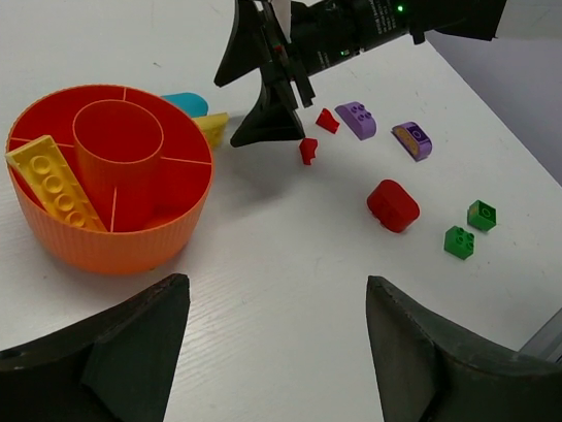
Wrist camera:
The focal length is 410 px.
1. What is the depth of the central cup relative to the red rounded block at (x=391, y=202), as seen from the camera: closer or farther?
closer
2. Imagine someone sliding the red rounded block at (x=391, y=202) over to the central cup. Right or left, in the image?
left
3. Could you check if the long yellow lego at (x=40, y=163) is to the left or right of the red rounded block at (x=391, y=202) in this image?
left
4. left or right: which way does the round orange ribbed dish at (x=177, y=184) go to reach the long yellow lego at (x=40, y=163)?
left
5. Suppose the red rounded block at (x=391, y=202) doesn't move. Would the long yellow lego at (x=40, y=163) have to travel farther from the camera or closer to the camera to reach it?
farther
6. To be placed on the red rounded block at (x=391, y=202), does the central cup have to go down or up in the frame?
down
